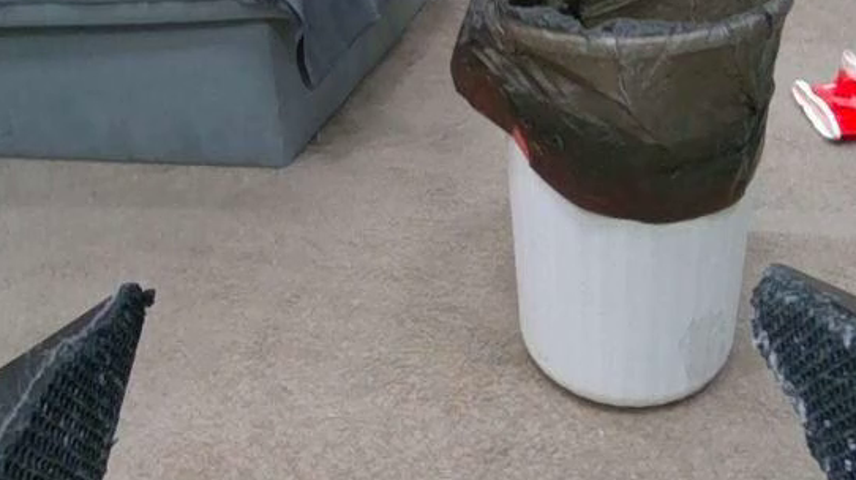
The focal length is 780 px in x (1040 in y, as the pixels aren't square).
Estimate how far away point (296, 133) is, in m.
1.140
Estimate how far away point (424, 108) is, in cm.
123.5
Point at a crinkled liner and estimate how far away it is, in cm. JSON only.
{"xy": [623, 57], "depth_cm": 54.6}
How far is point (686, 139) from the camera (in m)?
0.562
